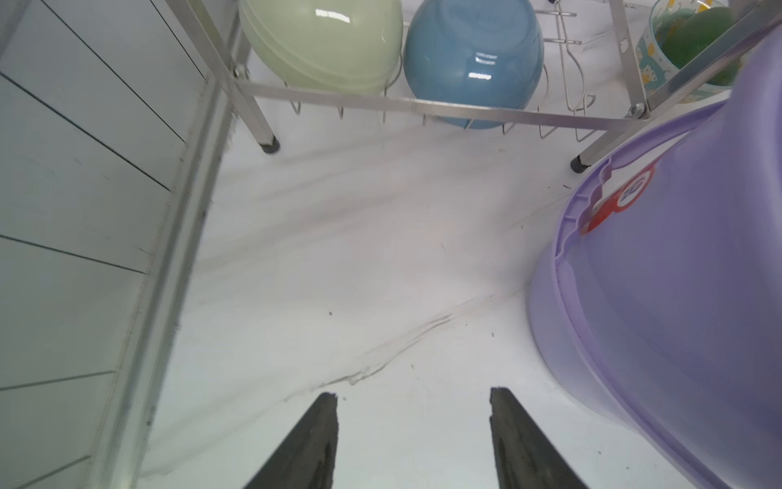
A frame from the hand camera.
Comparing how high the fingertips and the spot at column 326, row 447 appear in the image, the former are higher.
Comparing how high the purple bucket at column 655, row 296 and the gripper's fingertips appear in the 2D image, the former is higher.
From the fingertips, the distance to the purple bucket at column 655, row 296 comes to 129 mm.
